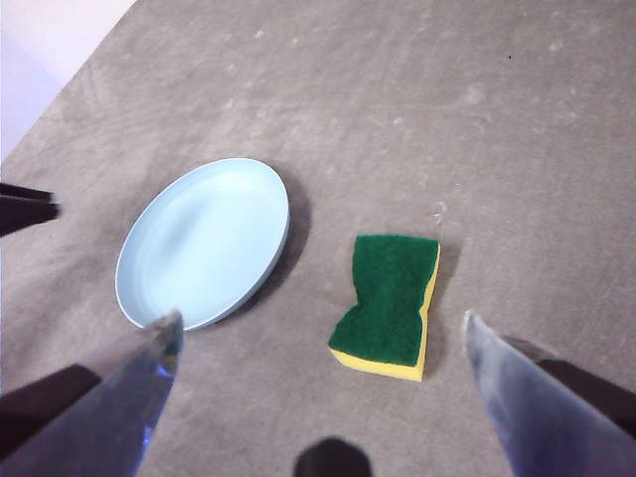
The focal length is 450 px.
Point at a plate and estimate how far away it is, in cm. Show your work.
Position in the image: (206, 242)
Endpoints: (130, 319), (275, 174)
Size in pixels = √((275 − 130)² + (319 − 174)²) = 205 px
Actual size ≈ 20.2 cm
Distance = focal length × actual size ÷ size in pixels = 450 × 20.2 ÷ 205 = 44.3 cm
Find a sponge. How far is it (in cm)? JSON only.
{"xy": [379, 338], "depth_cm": 31.0}
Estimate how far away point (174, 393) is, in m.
0.396
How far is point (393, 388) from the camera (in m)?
0.087
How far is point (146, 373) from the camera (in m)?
0.088
